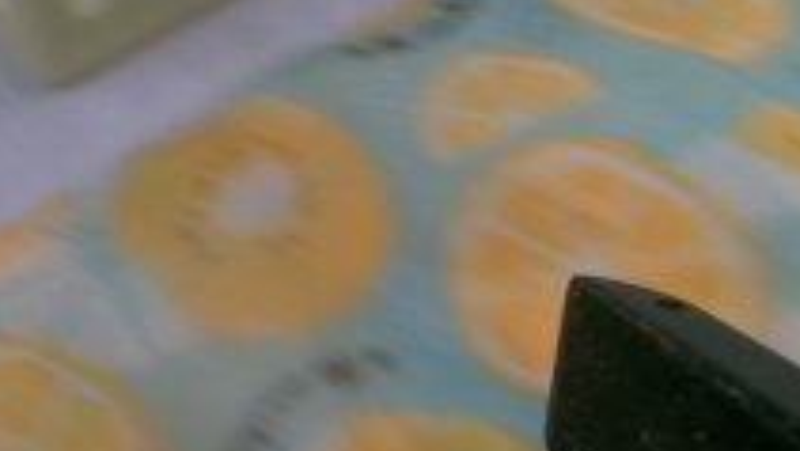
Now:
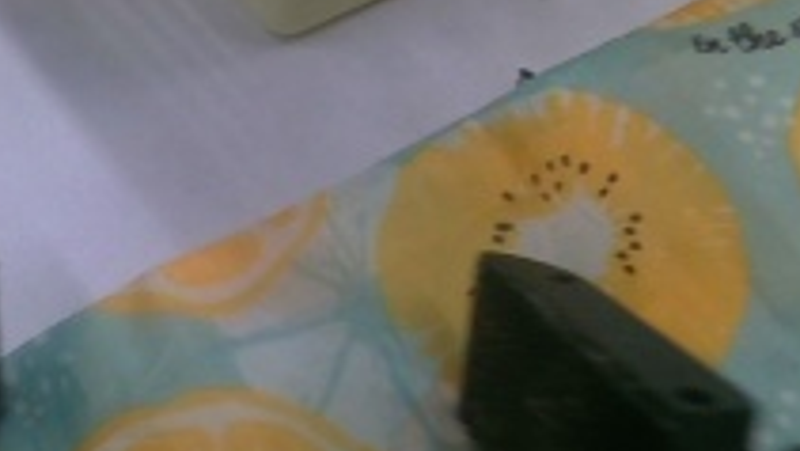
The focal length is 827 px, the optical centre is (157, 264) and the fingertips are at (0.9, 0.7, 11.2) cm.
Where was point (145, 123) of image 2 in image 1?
out of view
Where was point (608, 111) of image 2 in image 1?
[284, 108]
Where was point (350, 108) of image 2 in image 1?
[107, 134]
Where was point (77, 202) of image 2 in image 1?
out of view
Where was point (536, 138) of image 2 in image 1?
[228, 132]
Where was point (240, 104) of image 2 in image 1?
[22, 139]
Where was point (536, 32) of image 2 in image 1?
[253, 58]
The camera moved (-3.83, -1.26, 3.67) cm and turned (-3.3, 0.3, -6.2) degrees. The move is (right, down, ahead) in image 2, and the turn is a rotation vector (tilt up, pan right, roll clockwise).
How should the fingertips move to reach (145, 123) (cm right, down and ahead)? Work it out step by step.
Same point in image 1: out of view, so can't triangulate
Estimated depth ≈ 13.0 cm
Right of the camera = (x − centre x) × depth ÷ focal length = (145 − 157) × 13.0 ÷ 827 = -0.2 cm
Down from the camera = (y − centre y) × depth ÷ focal length = (123 − 264) × 13.0 ÷ 827 = -2.2 cm
From the fingertips = (right, down, depth) − fingertips = (-0.2, -2.2, 13.0) − (0.9, 0.7, 11.2) = (-1.1, -2.9, 1.8) cm
Would closing now pinch that exact spot? no
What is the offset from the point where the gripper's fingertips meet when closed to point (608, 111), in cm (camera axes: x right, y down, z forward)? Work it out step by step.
Same point in image 1: (284, 108)
Lens distortion: small
Without the rotation = (284, 108) rotated by (3.3, -0.3, 6.2) degrees = (300, 73)
Shift in x = 300 − 608 = -308 px
Pixels from centre = 300 − 157 = 143 px
Depth = (focal length × move right − pixels from centre × move ahead) ÷ shift = (827 × (-3.83) − 143 × 3.67) ÷ (-308) = (-3167.41 − 524.81) ÷ (-308) = -3692.22 ÷ (-308) = 12.0 cm
Right of the camera = (x − centre x) × depth ÷ focal length = (608 − 157) × 12.0 ÷ 827 = 6.5 cm
Down from the camera = (y − centre y) × depth ÷ focal length = (111 − 264) × 12.0 ÷ 827 = -2.2 cm
From the fingertips = (right, down, depth) − fingertips = (6.5, -2.2, 12.0) − (0.9, 0.7, 11.2) = (5.6, -2.9, 0.8) cm
Would closing now pinch that exact spot? no
